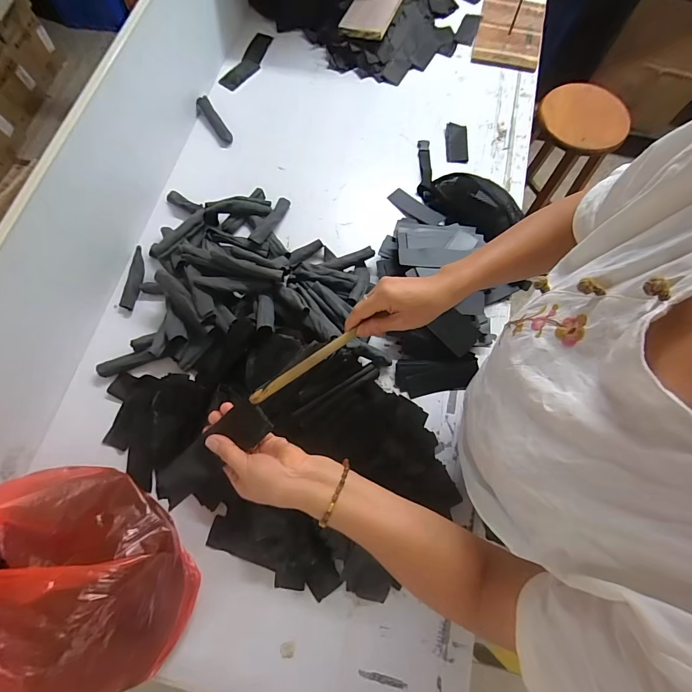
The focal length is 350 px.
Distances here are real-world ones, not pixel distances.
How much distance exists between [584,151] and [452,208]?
25.84 inches

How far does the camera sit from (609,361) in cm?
24.8

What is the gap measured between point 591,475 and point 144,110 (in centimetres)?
113.7

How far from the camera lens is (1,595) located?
0.46 meters

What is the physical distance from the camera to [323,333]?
2.147 ft

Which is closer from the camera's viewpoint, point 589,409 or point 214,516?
point 589,409

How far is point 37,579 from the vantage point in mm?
474

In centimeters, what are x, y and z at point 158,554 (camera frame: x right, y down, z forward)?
(-28.7, 31.8, 54.1)

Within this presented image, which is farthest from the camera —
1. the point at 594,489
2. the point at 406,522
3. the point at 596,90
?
the point at 596,90

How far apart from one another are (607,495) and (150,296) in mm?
863

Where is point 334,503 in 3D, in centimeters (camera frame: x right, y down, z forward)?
(-1.2, 16.1, 36.1)

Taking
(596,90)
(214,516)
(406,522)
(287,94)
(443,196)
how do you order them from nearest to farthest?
(406,522), (214,516), (443,196), (287,94), (596,90)

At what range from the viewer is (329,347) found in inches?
17.68

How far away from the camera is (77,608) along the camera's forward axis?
457 mm

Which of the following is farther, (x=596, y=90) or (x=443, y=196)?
(x=596, y=90)

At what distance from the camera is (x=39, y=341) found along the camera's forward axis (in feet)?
2.45

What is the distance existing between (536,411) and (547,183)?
4.660 feet

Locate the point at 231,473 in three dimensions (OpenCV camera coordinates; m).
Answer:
(-0.134, 0.149, 0.414)

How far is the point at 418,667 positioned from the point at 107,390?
2.526 feet

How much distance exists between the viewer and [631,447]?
210 millimetres

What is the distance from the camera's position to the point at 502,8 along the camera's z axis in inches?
42.51

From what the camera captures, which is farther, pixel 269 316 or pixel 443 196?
pixel 443 196

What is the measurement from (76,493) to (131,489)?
75 mm
